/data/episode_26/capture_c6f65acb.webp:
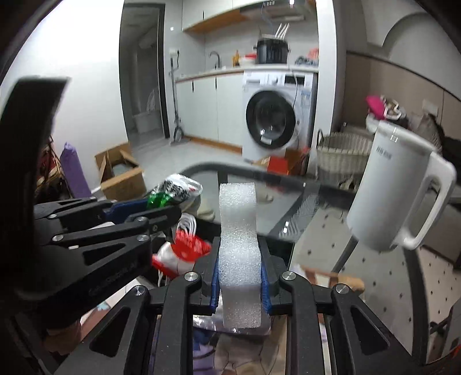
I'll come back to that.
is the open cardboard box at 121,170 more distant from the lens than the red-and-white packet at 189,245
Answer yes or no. yes
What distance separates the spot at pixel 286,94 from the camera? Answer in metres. about 1.071m
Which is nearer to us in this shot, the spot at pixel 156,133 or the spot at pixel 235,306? the spot at pixel 235,306
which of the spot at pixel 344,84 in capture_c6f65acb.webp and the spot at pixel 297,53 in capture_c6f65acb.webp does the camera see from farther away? the spot at pixel 297,53 in capture_c6f65acb.webp
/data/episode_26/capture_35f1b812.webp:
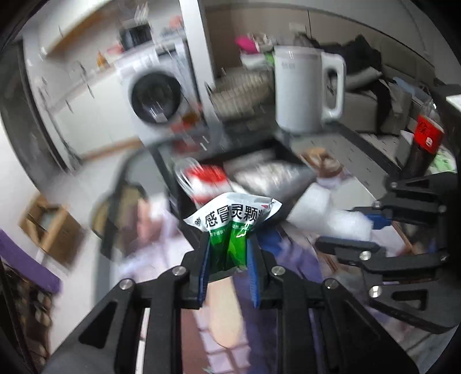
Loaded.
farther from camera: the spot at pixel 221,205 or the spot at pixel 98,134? the spot at pixel 98,134
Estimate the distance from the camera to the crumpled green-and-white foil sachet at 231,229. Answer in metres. about 0.112m
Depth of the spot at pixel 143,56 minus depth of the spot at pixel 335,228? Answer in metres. about 0.799m
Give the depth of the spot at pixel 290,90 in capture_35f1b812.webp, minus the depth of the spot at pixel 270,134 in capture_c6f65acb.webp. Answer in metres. -0.936m
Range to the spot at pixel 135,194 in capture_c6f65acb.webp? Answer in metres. about 1.166m
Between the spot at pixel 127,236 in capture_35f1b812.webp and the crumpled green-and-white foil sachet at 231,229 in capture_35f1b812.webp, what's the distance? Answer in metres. about 0.242m
